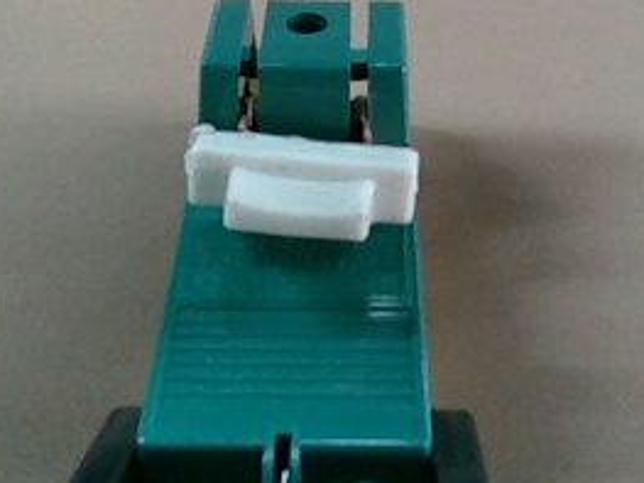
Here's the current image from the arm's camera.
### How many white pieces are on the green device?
Just one

### Not the pixel distance, the real one: how far is point <145, 410> from point <608, 354> in millimeters? A rough figure will do.
94 millimetres

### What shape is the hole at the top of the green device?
The hole is round.

### How far would I have to move to get from point <356, 322> to the load switch at <290, 297> in a straight line in millimeters? A rough figure will do.
12 millimetres

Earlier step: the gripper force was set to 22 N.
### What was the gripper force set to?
22 N

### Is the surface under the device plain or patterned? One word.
Plain

### How far from point <432, 302> is point <461, 50> in millimeters? A rough figure will do.
104 millimetres

